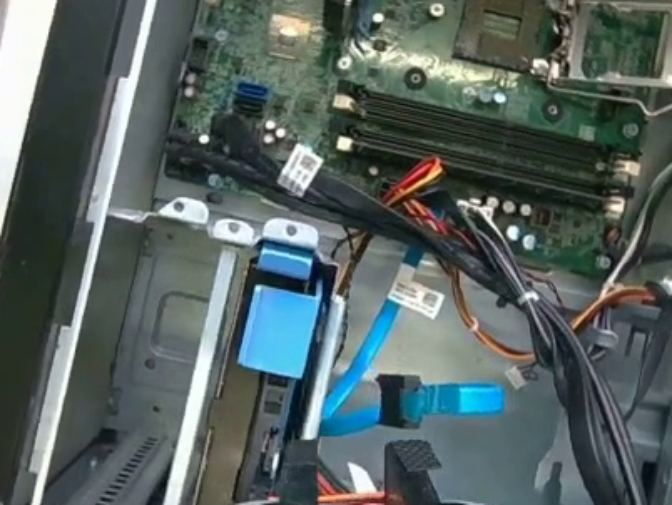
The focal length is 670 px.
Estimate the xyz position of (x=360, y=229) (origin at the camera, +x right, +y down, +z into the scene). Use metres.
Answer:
(0.010, -0.010, 0.289)

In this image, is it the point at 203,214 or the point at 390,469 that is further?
the point at 203,214

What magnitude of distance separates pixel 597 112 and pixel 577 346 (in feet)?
0.450

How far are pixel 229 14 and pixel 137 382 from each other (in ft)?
0.667

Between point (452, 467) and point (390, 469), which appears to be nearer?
point (390, 469)

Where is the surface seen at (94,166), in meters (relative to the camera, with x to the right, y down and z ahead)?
(-0.072, -0.026, 0.193)

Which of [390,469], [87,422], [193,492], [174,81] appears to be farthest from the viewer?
[174,81]

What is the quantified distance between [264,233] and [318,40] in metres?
0.176

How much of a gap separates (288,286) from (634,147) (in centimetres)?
23.4

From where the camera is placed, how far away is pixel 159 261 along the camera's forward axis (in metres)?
0.359

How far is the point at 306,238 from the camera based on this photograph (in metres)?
0.207

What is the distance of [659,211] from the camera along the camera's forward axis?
364 mm

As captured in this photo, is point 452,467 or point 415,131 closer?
point 415,131

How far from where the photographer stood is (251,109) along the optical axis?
1.117 feet

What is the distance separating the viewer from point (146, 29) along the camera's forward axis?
0.638 ft

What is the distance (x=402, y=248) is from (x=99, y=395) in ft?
0.568

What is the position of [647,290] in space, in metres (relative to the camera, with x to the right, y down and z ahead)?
(0.153, 0.018, 0.332)

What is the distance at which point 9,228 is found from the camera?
188 mm

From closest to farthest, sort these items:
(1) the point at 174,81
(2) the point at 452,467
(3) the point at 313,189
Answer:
(3) the point at 313,189 < (1) the point at 174,81 < (2) the point at 452,467

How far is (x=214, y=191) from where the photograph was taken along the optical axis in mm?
355

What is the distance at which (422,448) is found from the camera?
0.159 meters

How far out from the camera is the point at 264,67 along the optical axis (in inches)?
13.59

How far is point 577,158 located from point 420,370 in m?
0.141
